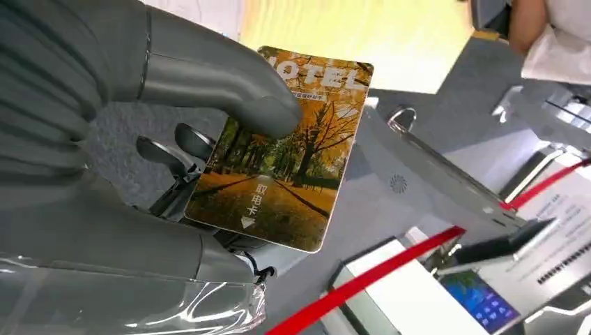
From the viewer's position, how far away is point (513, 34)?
0.83 m

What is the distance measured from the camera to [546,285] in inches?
254.91

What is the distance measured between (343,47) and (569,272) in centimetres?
836.5

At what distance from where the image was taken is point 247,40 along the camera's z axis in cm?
30.5

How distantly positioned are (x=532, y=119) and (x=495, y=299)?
20.043ft

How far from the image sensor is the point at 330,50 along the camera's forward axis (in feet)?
1.21

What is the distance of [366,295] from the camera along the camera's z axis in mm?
3115

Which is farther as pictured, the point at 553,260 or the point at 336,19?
the point at 553,260

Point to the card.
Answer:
[281,150]

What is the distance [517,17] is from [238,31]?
2.895 ft

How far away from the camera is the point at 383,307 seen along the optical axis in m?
3.00

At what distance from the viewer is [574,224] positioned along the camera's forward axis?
5994 mm

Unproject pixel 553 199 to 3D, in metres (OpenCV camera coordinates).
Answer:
(5.311, 0.609, 6.165)

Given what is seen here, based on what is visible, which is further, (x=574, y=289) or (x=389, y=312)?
(x=574, y=289)

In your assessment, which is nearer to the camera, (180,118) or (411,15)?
(411,15)

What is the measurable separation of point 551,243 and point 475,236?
700.2cm

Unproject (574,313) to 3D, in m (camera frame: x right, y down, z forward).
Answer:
(5.762, 2.960, 6.200)

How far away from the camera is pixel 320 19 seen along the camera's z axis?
0.34 m
